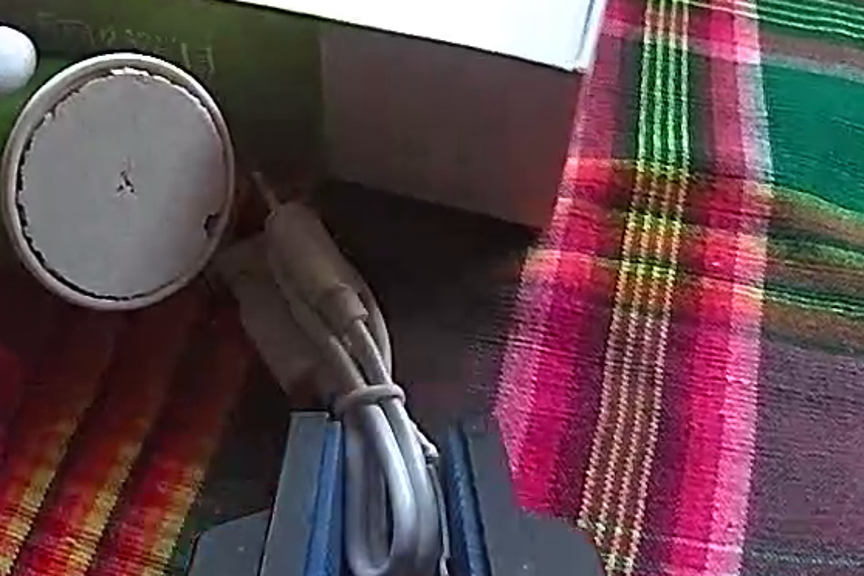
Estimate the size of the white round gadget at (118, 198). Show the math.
Actual size ≈ 3.4 cm
Edge pixels: (118, 53), (118, 308)
Size in the image = 308 − 53 = 255 px
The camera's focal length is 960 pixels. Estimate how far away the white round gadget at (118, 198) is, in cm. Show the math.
Distance = focal length × actual size / size in the image = 960 × 3.4 / 255 = 12.8 cm
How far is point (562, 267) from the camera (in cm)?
15.0
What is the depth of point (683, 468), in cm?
12.9
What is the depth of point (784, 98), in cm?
17.4
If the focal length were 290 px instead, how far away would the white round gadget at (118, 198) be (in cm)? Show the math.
Distance = focal length × actual size / size in the image = 290 × 3.4 / 255 = 3.9 cm
